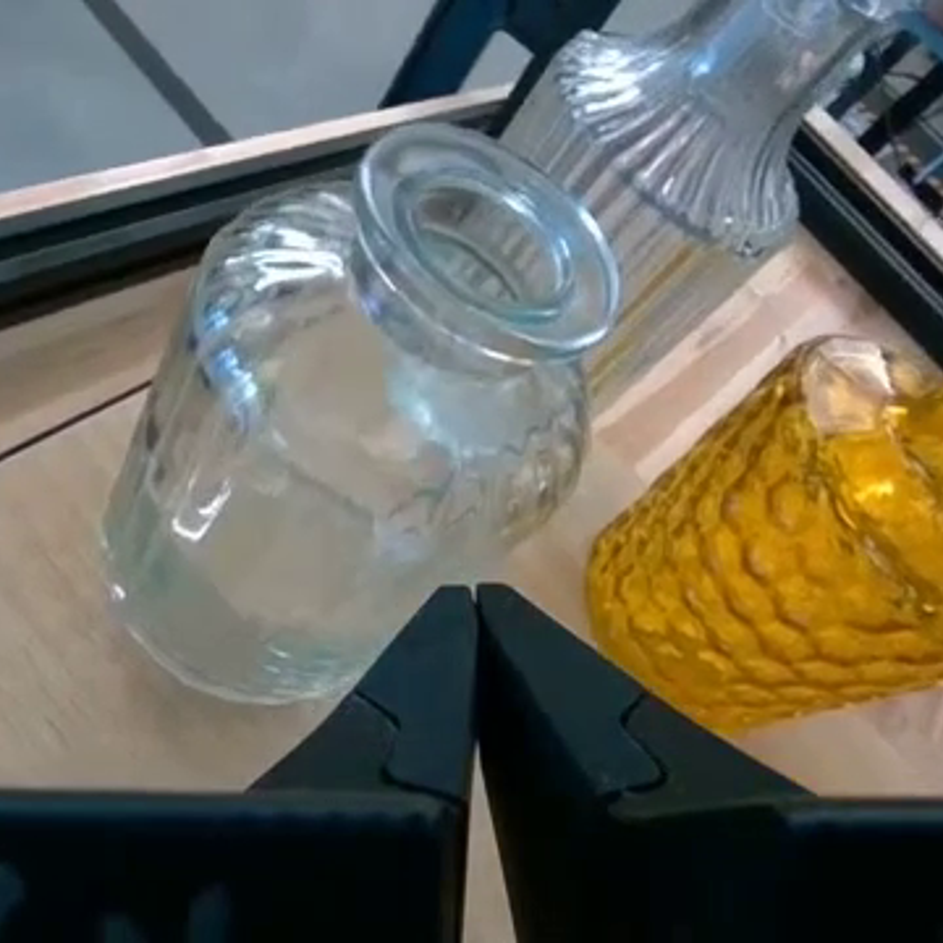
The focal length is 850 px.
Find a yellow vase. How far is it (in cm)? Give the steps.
Position in the image: (826, 574)
Edge pixels: (829, 340), (907, 690)
Span in the image = √((907 − 829)² + (690 − 340)²) = 359 px
True span ≈ 7.1 cm
Distance = focal length × true span / span in the image = 850 × 7.1 / 359 = 16.8 cm
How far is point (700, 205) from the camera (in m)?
0.153
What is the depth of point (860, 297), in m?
0.495
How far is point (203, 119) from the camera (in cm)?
165.0
